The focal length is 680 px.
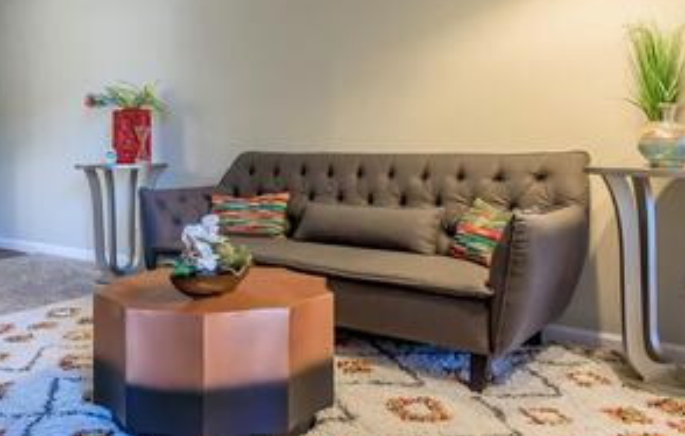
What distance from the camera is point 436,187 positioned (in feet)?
11.0

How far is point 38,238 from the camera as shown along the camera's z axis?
214 inches

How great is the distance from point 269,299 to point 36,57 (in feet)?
14.1

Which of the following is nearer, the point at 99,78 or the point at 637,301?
the point at 637,301

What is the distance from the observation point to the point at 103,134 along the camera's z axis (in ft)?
16.3

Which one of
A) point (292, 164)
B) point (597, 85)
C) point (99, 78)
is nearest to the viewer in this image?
point (597, 85)

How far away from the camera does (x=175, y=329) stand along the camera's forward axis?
6.20 ft

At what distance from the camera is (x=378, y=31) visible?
369cm

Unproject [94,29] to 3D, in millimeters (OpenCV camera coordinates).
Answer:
(-1911, -1451, 4934)

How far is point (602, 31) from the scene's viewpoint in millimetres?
3118

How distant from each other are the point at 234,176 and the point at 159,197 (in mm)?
568

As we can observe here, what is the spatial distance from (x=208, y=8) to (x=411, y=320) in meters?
2.66

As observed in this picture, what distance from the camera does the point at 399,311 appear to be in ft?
8.81

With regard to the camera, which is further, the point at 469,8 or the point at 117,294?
the point at 469,8

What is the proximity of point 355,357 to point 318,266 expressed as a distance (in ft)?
1.33

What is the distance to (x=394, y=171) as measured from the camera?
11.4 ft

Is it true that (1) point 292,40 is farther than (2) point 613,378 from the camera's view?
Yes

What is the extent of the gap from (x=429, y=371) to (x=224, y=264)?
1.11 meters

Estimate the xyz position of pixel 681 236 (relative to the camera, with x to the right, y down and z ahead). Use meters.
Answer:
(1.34, 0.06, 3.09)

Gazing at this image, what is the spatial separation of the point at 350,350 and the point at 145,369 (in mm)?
1263

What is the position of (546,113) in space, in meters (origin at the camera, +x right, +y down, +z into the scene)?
(0.89, -0.49, 3.28)

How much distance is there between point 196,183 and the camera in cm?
452

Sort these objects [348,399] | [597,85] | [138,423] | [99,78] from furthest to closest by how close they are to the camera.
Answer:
[99,78] > [597,85] > [348,399] > [138,423]
